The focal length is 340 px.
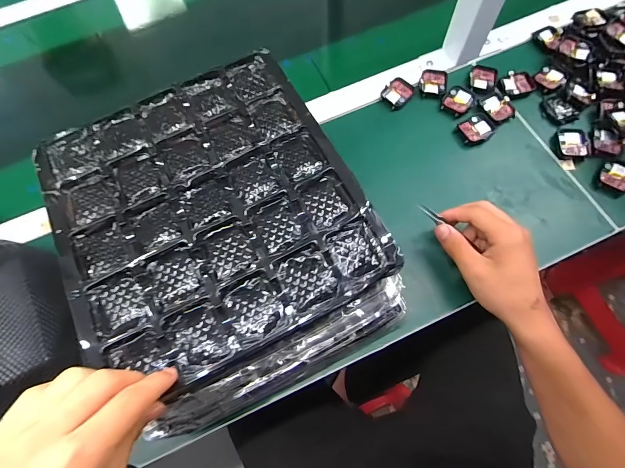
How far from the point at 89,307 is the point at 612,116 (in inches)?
25.18

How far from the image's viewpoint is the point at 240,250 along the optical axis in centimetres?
30.1

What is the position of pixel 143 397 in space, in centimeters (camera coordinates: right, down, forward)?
(-10.6, 10.3, 21.4)

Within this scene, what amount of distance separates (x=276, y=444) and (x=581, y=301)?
3.377 ft

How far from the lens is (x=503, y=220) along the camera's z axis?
34.3 cm

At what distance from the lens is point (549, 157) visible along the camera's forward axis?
1.455 feet

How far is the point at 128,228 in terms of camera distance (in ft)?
1.040

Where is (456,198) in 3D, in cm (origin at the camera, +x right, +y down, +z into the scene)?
(19.0, -4.7, 44.7)

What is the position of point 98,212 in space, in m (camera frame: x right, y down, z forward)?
(-0.202, -0.020, 0.321)

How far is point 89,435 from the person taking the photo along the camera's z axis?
0.182m

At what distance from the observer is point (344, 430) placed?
1.743 feet

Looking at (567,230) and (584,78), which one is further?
(584,78)

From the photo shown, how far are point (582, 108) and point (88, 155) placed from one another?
1.997 ft

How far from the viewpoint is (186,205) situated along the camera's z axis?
12.72 inches

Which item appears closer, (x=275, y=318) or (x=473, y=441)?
(x=275, y=318)

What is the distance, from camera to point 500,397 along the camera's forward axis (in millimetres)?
534

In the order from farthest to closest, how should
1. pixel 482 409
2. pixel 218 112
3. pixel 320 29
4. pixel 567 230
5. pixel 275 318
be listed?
pixel 320 29 > pixel 482 409 > pixel 567 230 > pixel 218 112 > pixel 275 318

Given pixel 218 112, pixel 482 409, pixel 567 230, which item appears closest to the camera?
pixel 218 112

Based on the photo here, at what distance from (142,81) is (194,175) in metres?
0.978

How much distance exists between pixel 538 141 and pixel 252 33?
0.848 metres

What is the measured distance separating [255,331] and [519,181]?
0.383 m

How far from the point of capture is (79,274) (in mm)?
295
